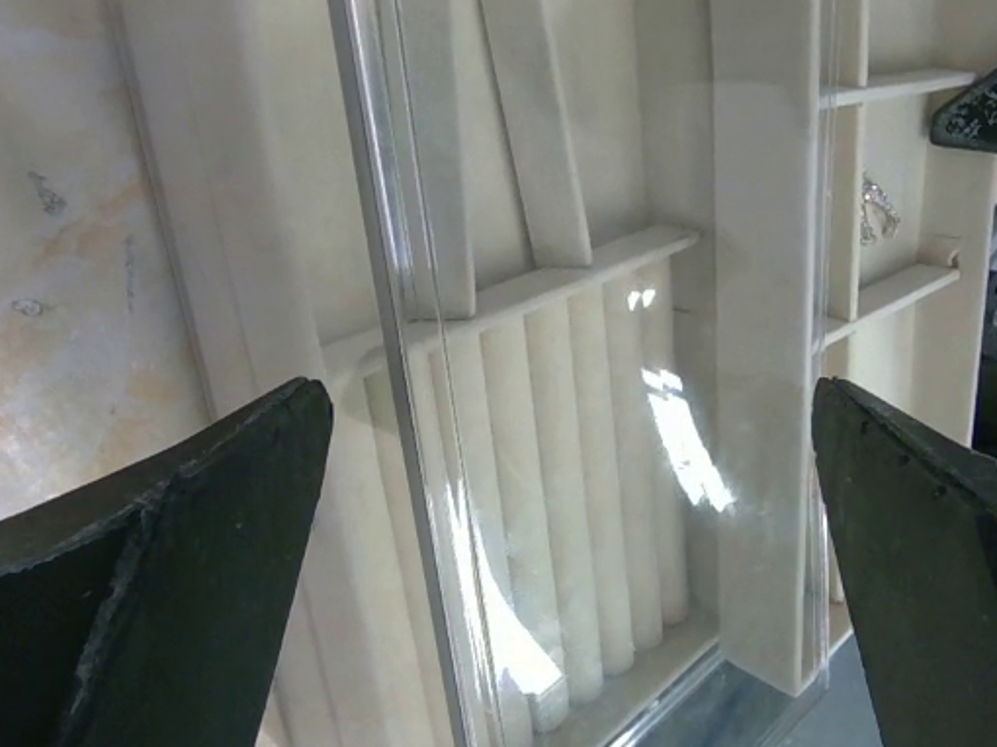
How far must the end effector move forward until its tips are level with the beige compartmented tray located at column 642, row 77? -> 10.9 centimetres
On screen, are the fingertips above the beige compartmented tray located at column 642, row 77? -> no
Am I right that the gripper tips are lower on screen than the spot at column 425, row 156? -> yes
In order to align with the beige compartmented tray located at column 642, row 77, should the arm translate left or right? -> right
